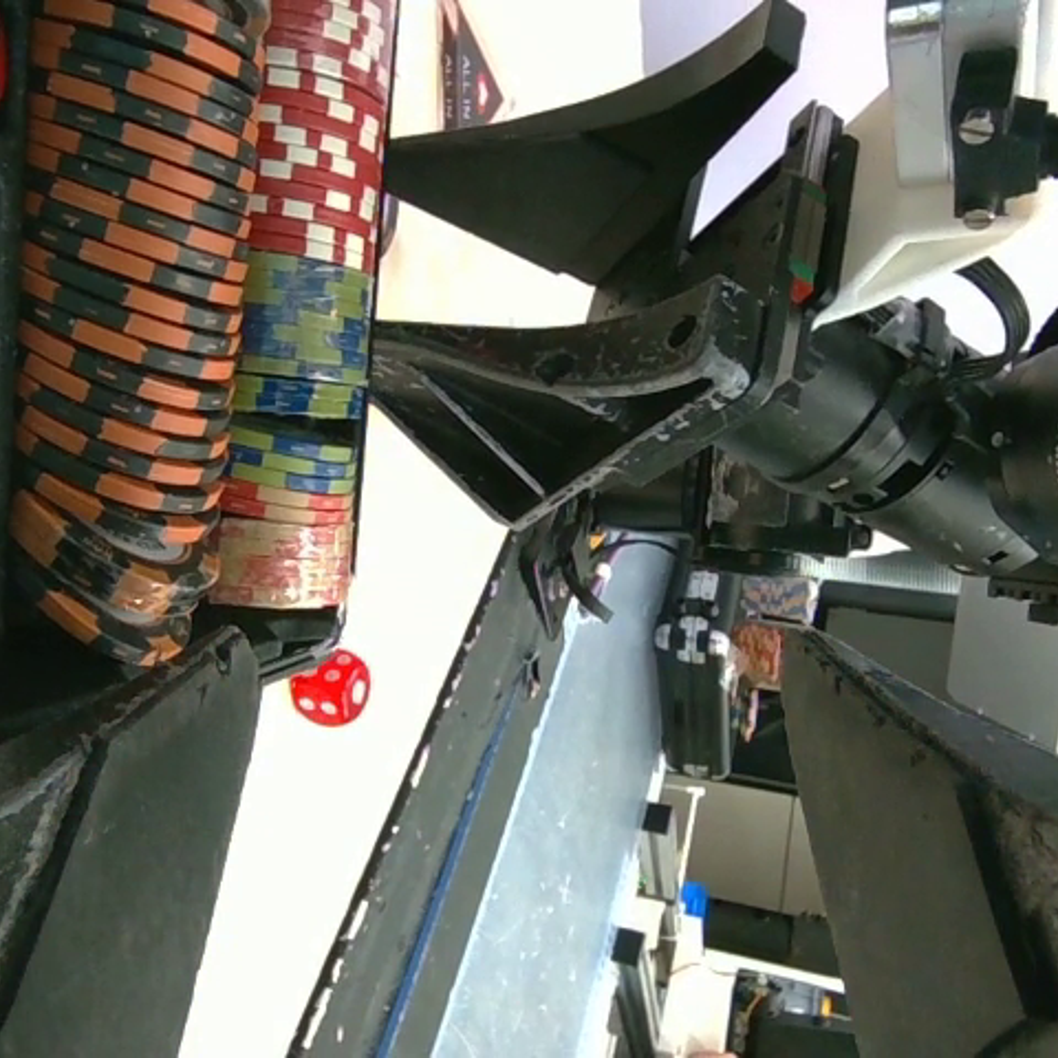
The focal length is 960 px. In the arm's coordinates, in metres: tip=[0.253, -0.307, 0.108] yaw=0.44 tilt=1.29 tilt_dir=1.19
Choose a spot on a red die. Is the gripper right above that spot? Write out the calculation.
Red die: pixel (329, 693)
Where the gripper would land: (183, 613)
Gap right in the image ≈ 0.095 m
Gap up in the image ≈ -0.048 m
Image right, in the arm's axes = (cos(yaw), sin(yaw)) = (cos(0.44), sin(0.44)) = (0.905, 0.426)
Image up, in the arm's axes = (-sin(yaw), cos(yaw)) = (-0.426, 0.905)
Move = gap right × image right + gap up × image up = 0.095 × (0.905, 0.426) + (-0.048) × (-0.426, 0.905) = (0.106, -0.003) m
New position = tip + move = (0.253, -0.307) + (0.106, -0.003) = (0.359, -0.310) m
Distance to move = √(0.106² + (-0.003)²) = 0.106 m
Lined up (within 0.02 m)? 0.106 ≥ 0.02, so no
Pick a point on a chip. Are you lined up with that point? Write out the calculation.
Chip: pixel (78, 155)
Where the gripper would land: (183, 613)
Gap right in the image ≈ -0.022 m
Gap up in the image ≈ 0.075 m
Image right, in the arm's axes = (cos(yaw), sin(yaw)) = (cos(0.44), sin(0.44)) = (0.905, 0.426)
Image up, in the arm's axes = (-sin(yaw), cos(yaw)) = (-0.426, 0.905)
Move = gap right × image right + gap up × image up = -0.022 × (0.905, 0.426) + 0.075 × (-0.426, 0.905) = (-0.052, 0.059) m
New position = tip + move = (0.253, -0.307) + (-0.052, 0.059) = (0.201, -0.248) m
Distance to move = √((-0.052)² + 0.059²) = 0.079 m
Lined up (within 0.02 m)? 0.079 ≥ 0.02, so no
